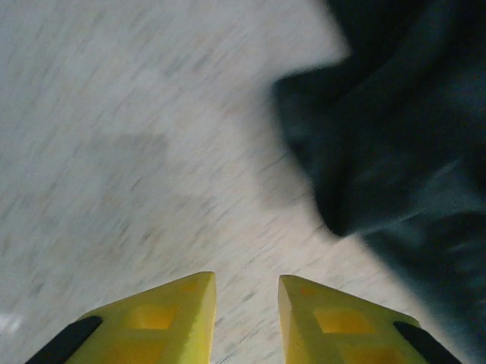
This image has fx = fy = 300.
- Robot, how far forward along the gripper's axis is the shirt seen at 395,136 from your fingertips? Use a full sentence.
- The remaining forward travel before the fingers are even with the shirt seen at 395,136 is 89 mm.
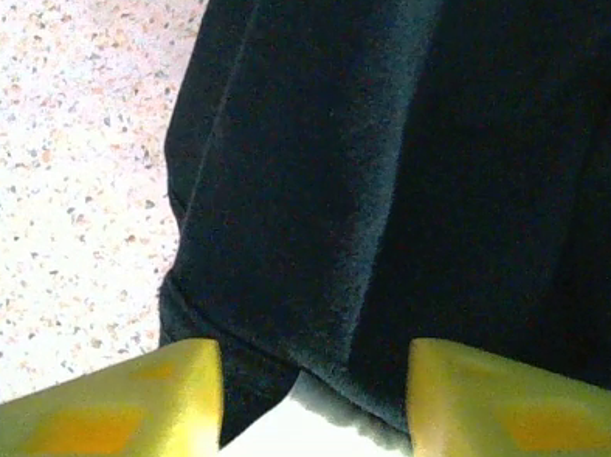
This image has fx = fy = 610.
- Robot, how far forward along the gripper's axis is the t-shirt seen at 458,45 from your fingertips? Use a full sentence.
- The remaining forward travel before the fingers are even with the t-shirt seen at 458,45 is 72 mm.
